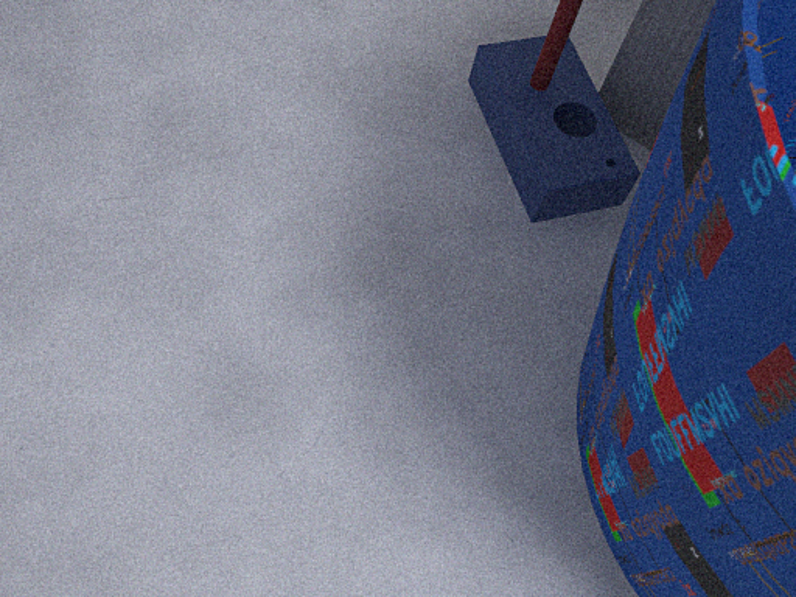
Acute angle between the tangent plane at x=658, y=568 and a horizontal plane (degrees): 81°
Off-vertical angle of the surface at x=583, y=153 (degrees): 90°
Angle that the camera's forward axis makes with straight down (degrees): 30°
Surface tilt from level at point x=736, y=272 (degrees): 87°
